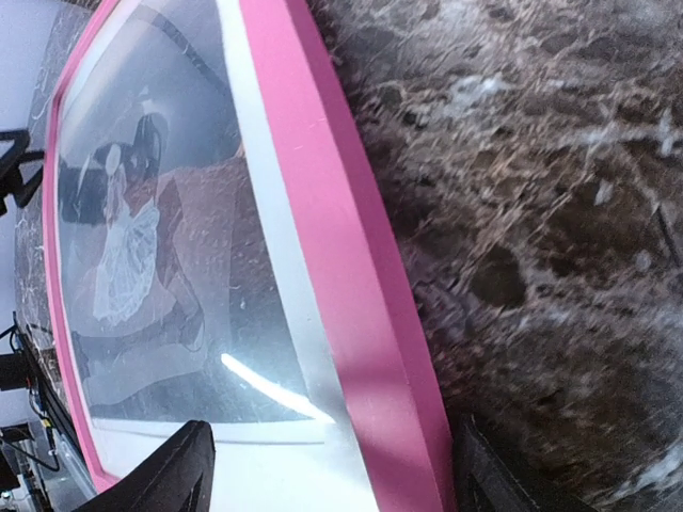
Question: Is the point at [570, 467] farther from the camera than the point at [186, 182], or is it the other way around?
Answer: The point at [186, 182].

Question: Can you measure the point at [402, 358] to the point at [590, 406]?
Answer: Approx. 55 millimeters.

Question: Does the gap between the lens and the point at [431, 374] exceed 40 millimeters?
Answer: Yes.

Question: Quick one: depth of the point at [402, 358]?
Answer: Approx. 89 millimeters.

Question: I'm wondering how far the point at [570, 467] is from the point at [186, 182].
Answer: Approx. 184 millimeters.

